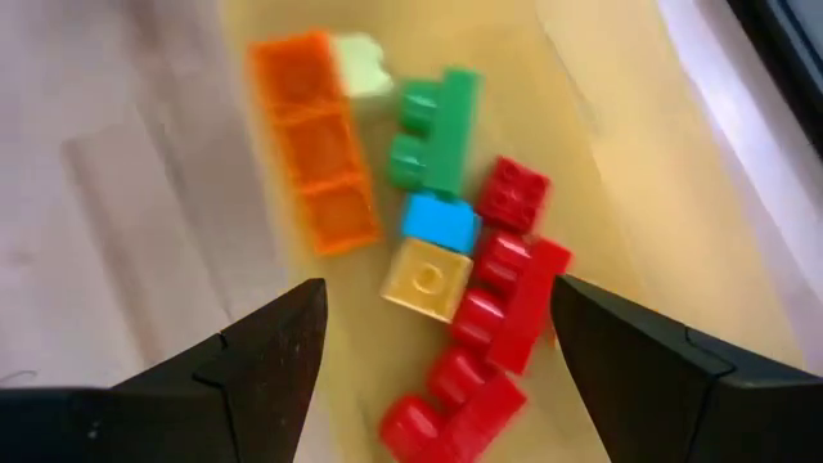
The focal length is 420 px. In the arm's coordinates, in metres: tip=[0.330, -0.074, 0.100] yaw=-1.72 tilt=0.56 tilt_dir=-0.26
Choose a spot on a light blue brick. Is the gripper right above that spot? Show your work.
Light blue brick: pixel (441, 223)
Spot straight below the gripper: (419, 308)
Error right in the picture ≈ 0.008 m
Error up in the picture ≈ 0.038 m
Picture right, in the arm's axes = (cos(yaw), sin(yaw)) = (cos(-1.72), sin(-1.72)) = (-0.149, -0.989)
Picture up, in the arm's axes = (-sin(yaw), cos(yaw)) = (0.989, -0.149)
Move = error right × picture right + error up × picture up = 0.008 × (-0.149, -0.989) + 0.038 × (0.989, -0.149) = (0.036, -0.014) m
New position = tip + move = (0.330, -0.074) + (0.036, -0.014) = (0.366, -0.088) m
Distance to move = √(0.036² + (-0.014)²) = 0.039 m
Lined up (within 0.02 m)? 0.039 ≥ 0.02, so no
